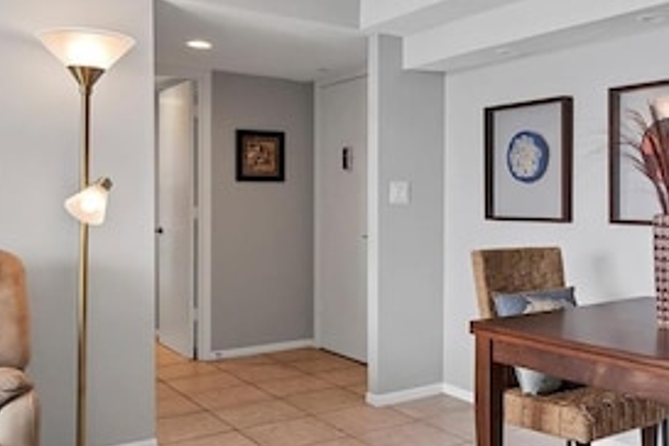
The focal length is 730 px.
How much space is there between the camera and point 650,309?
2.75 meters

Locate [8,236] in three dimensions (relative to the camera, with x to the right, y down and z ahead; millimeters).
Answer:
(-1346, 52, 3305)

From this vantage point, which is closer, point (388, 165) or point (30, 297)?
point (30, 297)

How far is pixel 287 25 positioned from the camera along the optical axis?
4.03 metres

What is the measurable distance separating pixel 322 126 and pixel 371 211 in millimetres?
1721

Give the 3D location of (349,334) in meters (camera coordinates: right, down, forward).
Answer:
(0.14, 0.83, 5.54)

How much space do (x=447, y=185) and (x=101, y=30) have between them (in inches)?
86.0

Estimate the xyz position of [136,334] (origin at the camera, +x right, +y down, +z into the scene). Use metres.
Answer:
(-0.90, 0.52, 3.59)

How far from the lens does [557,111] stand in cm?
370

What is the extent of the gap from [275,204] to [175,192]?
32.9 inches

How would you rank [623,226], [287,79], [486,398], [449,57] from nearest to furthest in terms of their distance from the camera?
[486,398] < [623,226] < [449,57] < [287,79]

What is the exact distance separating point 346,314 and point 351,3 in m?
2.42

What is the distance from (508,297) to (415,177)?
149 centimetres

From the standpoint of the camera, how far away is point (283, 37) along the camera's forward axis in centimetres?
432

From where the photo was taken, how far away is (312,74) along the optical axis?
552 cm

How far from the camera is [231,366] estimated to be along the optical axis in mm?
5367

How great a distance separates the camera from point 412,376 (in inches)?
174

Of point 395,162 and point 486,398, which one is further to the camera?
point 395,162

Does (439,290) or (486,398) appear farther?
(439,290)

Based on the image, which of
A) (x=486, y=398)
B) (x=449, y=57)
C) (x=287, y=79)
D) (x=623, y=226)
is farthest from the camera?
(x=287, y=79)

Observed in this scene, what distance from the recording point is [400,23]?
3.95 m

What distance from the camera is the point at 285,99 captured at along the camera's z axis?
19.1 feet

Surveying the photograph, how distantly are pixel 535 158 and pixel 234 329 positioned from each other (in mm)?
2814
